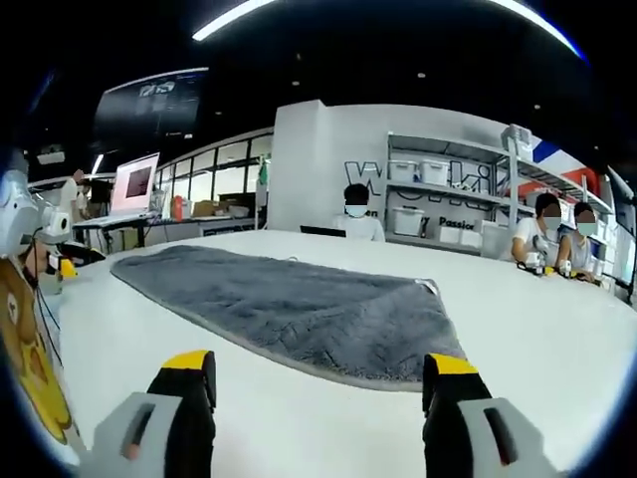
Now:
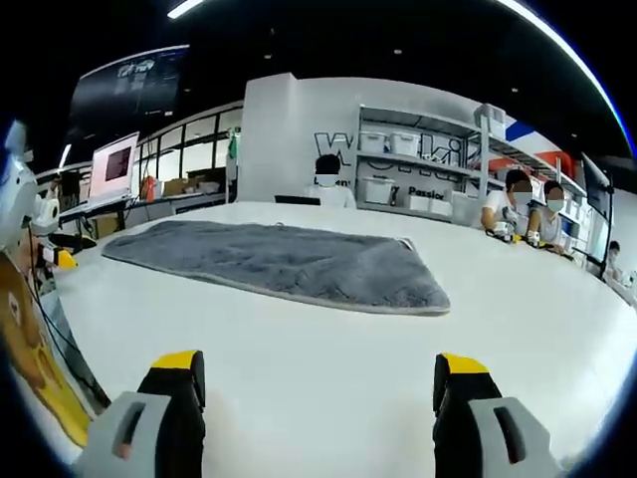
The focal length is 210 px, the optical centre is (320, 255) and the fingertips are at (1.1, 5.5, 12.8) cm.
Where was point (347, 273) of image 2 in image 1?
[345, 331]
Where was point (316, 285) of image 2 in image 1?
[303, 344]
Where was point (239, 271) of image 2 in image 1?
[225, 314]
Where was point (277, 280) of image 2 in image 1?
[260, 333]
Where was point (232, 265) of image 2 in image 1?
[221, 306]
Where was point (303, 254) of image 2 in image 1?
[302, 300]
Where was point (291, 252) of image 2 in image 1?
[289, 296]
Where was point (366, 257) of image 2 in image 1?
[375, 308]
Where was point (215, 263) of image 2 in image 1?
[205, 301]
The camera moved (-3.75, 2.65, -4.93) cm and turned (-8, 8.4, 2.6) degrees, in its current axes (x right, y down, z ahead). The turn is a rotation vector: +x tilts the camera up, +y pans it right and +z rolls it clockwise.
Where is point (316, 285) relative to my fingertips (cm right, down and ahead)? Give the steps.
Match in image 1: (303, 344)
Lens distortion: small
Without the rotation = (303, 344) rotated by (8, -8.4, -2.6) degrees = (276, 314)
Parallax in x = 276 - 316 = -40 px
Pixels from centre = 276 - 320 = -44 px
Depth = (focal length * move right - pixels from centre * move ahead) / parallax = (210 * (-3.75) - (-44) * (-4.93)) / (-40) = (-787.5 - 216.92) / (-40) = -1004.42 / (-40) = 25.1 cm
Right of the camera = (x - centre x) * depth / focal length = (316 - 320) * 25.1 / 210 = -0.5 cm
Down from the camera = (y - centre y) * depth / focal length = (285 - 255) * 25.1 / 210 = 3.6 cm
Offset = (right, down, depth) - fingertips = (-0.5, 3.6, 25.1) - (1.1, 5.5, 12.8) = (-1.6, -1.9, 12.3) cm
Would closing now pinch that exact spot? no
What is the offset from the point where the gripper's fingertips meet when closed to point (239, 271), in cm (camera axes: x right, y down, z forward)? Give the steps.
Match in image 1: (225, 314)
Lens distortion: too large to triangulate
Depth ~ 27.1 cm
Right of the camera ~ -11.1 cm
Down from the camera ~ 2.2 cm
Offset = (right, down, depth) - fingertips = (-11.1, 2.2, 27.1) - (1.1, 5.5, 12.8) = (-12.2, -3.3, 14.3) cm
Would closing now pinch that exact spot? no
